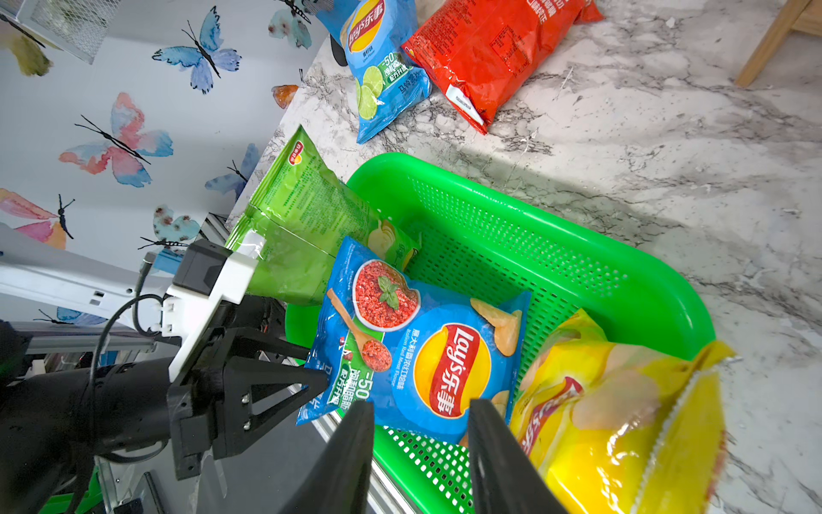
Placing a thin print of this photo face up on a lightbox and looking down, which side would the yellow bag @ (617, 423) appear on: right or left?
right
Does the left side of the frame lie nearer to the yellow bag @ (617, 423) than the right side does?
no
